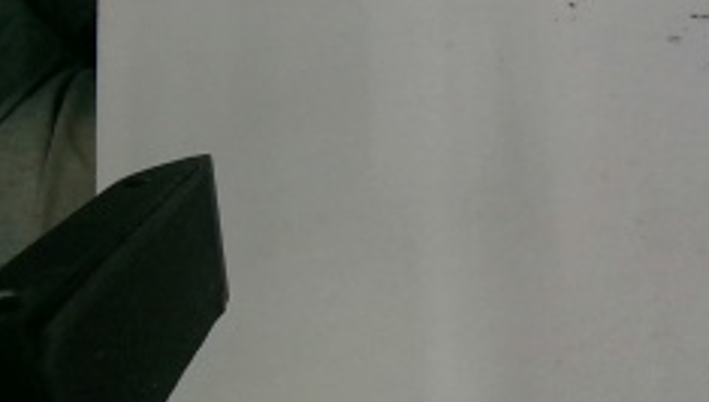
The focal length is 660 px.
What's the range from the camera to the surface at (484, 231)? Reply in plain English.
From the lens, the surface at (484, 231) is about 23.7 cm away.

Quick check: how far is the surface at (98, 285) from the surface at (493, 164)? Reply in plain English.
The distance of the surface at (98, 285) from the surface at (493, 164) is about 18.4 cm.

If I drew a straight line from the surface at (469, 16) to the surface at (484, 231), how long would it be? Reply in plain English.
As the crow flies, the surface at (469, 16) to the surface at (484, 231) is 8.3 cm.

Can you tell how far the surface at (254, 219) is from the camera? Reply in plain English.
The photo places the surface at (254, 219) at a depth of 25.4 cm.

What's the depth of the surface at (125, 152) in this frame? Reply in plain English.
From the lens, the surface at (125, 152) is about 26.6 cm away.

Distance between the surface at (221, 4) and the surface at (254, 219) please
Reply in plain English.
The surface at (254, 219) lies at a distance from the surface at (221, 4) of about 8.6 cm.

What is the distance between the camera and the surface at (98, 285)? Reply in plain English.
The surface at (98, 285) appears at a camera distance of 7.3 cm.

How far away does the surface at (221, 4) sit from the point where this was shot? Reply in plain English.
The surface at (221, 4) appears at a camera distance of 26.6 cm.

